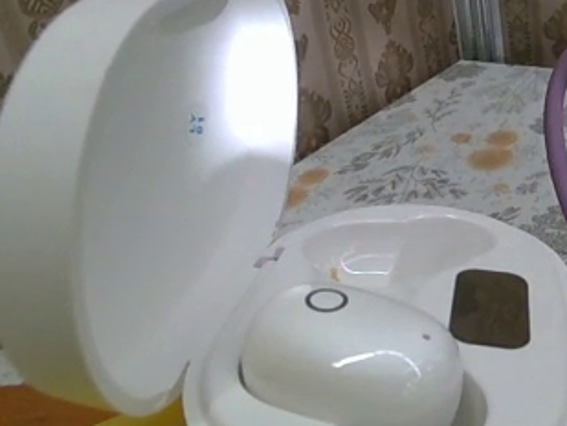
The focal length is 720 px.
Reading the image from its top edge downward, does the lid come before the earbud located at (347, 357)?
[A] no [B] yes

[B] yes

If arms enter from the left and right edges of the photo and the nearer arm always does the grasp, should the right arm take the lid?
[A] yes [B] no

[B] no

If columns are counted from the image's right edge, is the lid's column number minus the earbud located at (347, 357)'s negative or positive?
[A] negative [B] positive

[B] positive

